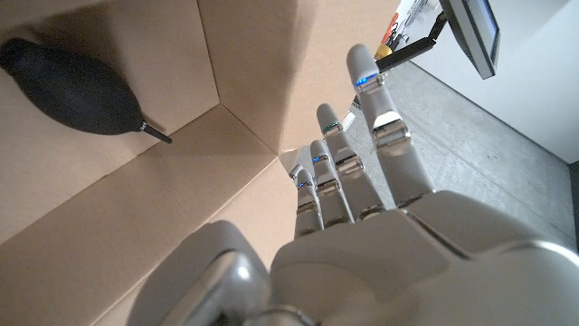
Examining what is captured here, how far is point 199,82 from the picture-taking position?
10.58 inches

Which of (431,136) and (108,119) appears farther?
(431,136)

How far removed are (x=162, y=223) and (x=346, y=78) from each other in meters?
0.260

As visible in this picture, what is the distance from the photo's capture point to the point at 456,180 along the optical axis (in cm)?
130.6

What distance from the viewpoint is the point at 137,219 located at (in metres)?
0.229

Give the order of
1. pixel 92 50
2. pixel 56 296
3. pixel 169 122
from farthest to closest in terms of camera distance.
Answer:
pixel 169 122, pixel 56 296, pixel 92 50

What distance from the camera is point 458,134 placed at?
5.111ft

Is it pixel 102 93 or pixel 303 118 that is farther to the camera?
pixel 303 118

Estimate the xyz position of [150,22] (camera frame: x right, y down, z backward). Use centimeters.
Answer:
(-13.1, -13.0, -18.8)

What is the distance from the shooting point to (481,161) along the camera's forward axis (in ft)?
4.782

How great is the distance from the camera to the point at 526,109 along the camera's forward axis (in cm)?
160.7

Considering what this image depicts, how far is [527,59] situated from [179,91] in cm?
230.8

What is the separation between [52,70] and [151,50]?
82 millimetres

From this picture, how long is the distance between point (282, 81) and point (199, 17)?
119mm

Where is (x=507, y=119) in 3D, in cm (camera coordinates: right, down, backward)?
(186.3, -42.4, -171.8)

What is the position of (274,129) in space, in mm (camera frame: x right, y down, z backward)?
(-21, -51, -259)

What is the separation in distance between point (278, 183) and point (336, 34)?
0.178 metres

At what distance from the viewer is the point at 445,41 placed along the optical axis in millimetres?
1693

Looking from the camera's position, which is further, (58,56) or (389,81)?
(389,81)

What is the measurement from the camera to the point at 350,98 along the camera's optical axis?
10.31 inches

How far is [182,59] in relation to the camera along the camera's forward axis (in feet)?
0.760

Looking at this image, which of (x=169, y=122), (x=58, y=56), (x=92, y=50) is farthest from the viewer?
(x=169, y=122)

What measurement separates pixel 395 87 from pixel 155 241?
1965mm
